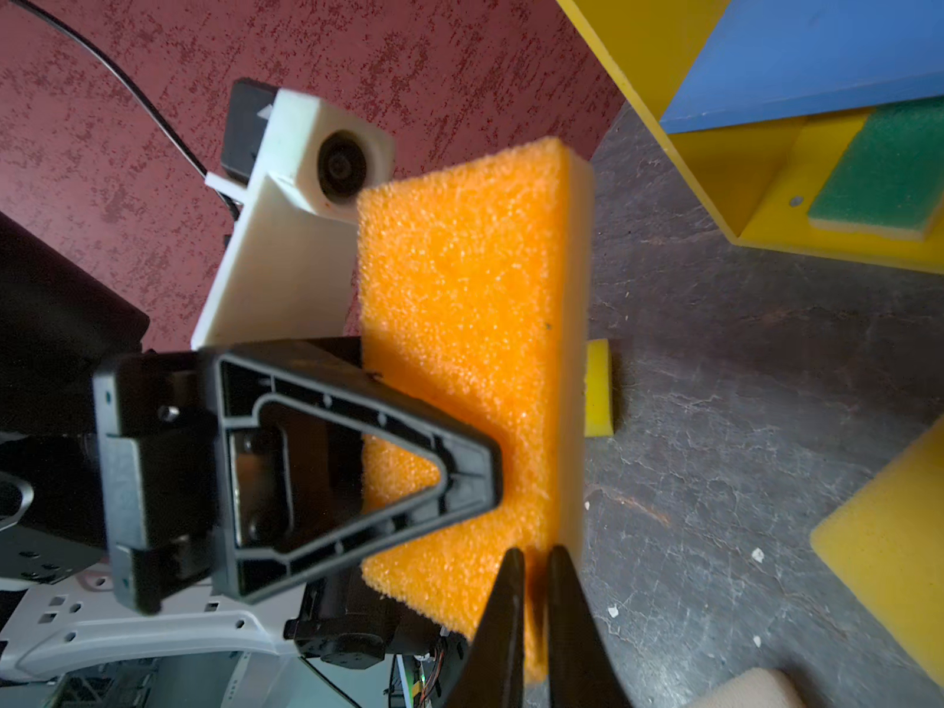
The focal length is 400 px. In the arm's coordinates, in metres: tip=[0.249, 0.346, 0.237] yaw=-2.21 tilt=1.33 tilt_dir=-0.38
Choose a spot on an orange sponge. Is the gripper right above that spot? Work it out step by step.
Orange sponge: pixel (475, 237)
Spot straight below the gripper: (831, 655)
Error right in the picture: about 0.027 m (as if seen from straight overhead; perspective puts the point's pixel left of the landing spot)
Error up in the picture: about 0.060 m
Picture right, in the arm's axes = (cos(yaw), sin(yaw)) = (cos(-2.21), sin(-2.21)) = (-0.597, -0.803)
Picture up, in the arm's axes = (-sin(yaw), cos(yaw)) = (0.803, -0.597)
Move = error right * picture right + error up * picture up = 0.027 * (-0.597, -0.803) + 0.060 * (0.803, -0.597) = (0.032, -0.058) m
New position = tip + move = (0.249, 0.346) + (0.032, -0.058) = (0.281, 0.288) m
Length of the move = sqrt(0.032^2 + (-0.058)^2) = 0.066 m
Lined up (within 0.02 m)? 0.066 >= 0.02, so no
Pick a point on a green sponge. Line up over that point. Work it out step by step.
Green sponge: pixel (920, 143)
Spot straight below the gripper: (831, 655)
Error right in the picture: about 0.174 m
Error up in the picture: about 0.227 m
Picture right, in the arm's axes = (cos(yaw), sin(yaw)) = (cos(-2.21), sin(-2.21)) = (-0.597, -0.803)
Picture up, in the arm's axes = (-sin(yaw), cos(yaw)) = (0.803, -0.597)
Move = error right * picture right + error up * picture up = 0.174 * (-0.597, -0.803) + 0.227 * (0.803, -0.597) = (0.078, -0.275) m
New position = tip + move = (0.249, 0.346) + (0.078, -0.275) = (0.327, 0.071) m
Length of the move = sqrt(0.078^2 + (-0.275)^2) = 0.286 m
Lined up before moving (within 0.02 m)? 0.286 >= 0.02, so no
